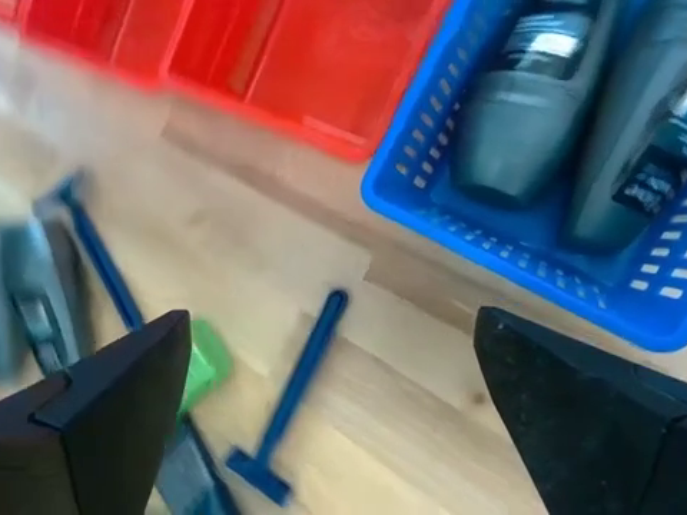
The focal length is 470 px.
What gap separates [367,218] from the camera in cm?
23.7

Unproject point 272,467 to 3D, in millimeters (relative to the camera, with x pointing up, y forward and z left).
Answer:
(-113, 248, 38)

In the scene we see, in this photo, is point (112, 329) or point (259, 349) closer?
point (259, 349)

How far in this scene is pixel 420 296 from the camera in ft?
0.746

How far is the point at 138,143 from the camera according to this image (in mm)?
287

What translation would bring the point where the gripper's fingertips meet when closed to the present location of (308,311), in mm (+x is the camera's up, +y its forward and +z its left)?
(-10, 136, 19)

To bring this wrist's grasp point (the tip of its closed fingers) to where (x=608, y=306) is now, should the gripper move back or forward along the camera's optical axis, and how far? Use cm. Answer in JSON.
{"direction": "forward", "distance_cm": 5.4}

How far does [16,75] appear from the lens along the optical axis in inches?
12.92

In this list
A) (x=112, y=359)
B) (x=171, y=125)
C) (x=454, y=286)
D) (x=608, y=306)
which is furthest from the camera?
(x=171, y=125)

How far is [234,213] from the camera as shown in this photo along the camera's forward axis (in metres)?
0.262

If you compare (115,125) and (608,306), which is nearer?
(608,306)

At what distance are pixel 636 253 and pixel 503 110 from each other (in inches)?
3.18

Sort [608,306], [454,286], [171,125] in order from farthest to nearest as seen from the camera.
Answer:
[171,125]
[454,286]
[608,306]

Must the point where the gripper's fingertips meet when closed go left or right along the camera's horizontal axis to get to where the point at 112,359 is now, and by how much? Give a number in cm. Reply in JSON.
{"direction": "left", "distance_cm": 3.9}

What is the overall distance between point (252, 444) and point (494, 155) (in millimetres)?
191

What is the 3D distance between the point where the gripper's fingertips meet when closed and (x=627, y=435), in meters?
0.056

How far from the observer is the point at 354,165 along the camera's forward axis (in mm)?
240

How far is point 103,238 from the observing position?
11.53 inches

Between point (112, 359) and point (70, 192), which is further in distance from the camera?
point (70, 192)

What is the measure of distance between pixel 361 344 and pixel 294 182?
0.092 m

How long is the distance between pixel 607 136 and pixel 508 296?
76 millimetres

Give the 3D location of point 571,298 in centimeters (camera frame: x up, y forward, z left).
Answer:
(-1.3, 15.5, -7.2)

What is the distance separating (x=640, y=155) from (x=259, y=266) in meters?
0.176

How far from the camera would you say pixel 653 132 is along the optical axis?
16.6 centimetres

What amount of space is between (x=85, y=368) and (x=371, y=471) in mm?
190

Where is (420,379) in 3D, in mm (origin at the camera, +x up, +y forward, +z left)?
(-58, 226, -36)

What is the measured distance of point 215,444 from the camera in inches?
10.20
